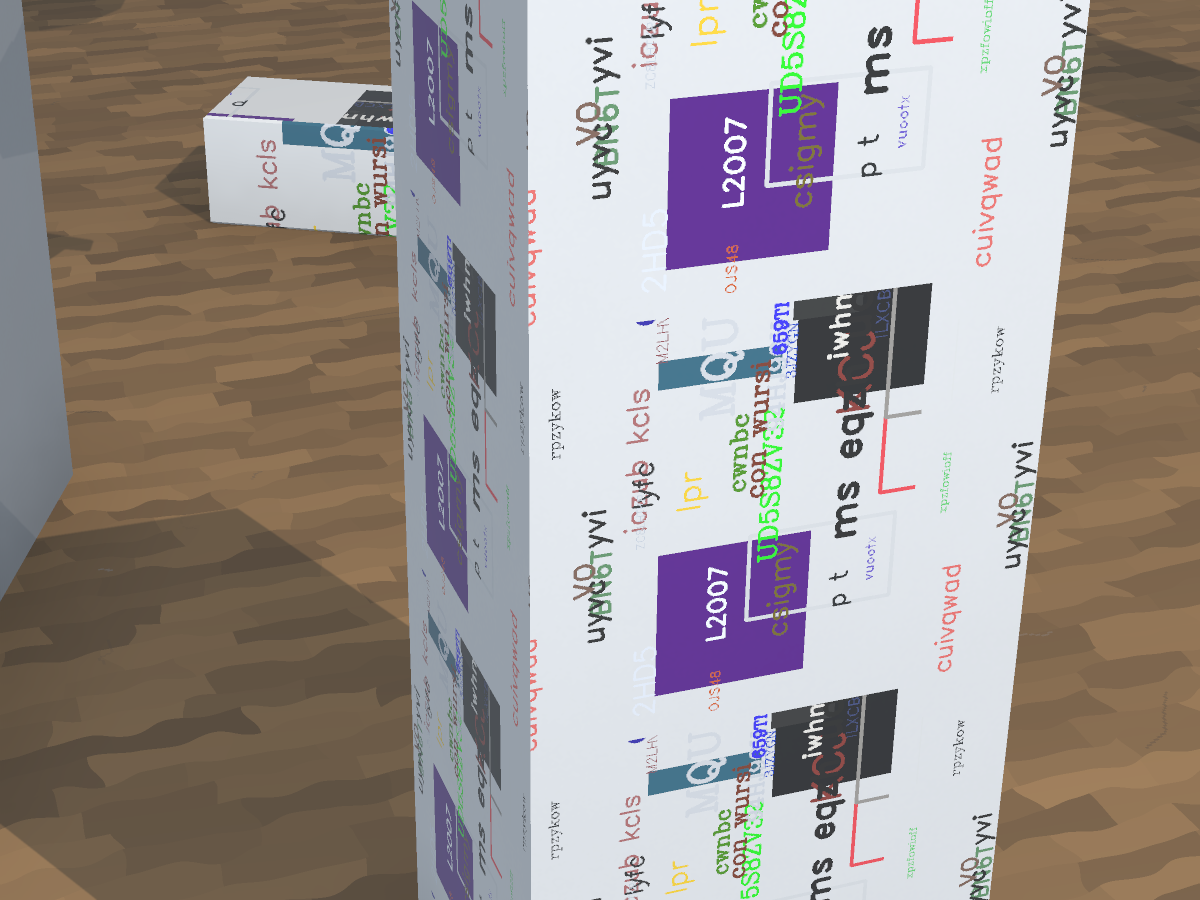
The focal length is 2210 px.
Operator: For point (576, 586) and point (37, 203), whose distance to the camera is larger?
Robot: Point (37, 203)
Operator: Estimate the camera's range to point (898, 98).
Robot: ~0.273 m
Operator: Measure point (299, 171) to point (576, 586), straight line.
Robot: ~0.442 m
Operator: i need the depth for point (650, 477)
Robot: ~0.285 m
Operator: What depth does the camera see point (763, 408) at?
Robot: ~0.286 m
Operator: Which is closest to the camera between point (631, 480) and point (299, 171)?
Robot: Point (631, 480)
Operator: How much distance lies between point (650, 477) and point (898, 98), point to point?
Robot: ~0.057 m
